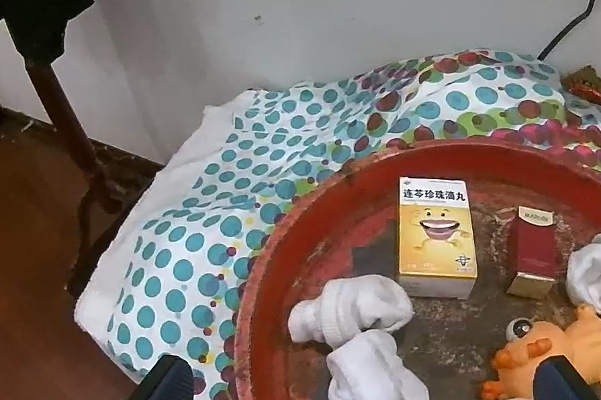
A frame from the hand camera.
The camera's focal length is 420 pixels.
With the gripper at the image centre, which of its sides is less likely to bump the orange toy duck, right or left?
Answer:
left
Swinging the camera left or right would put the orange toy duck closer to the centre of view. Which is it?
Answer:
right
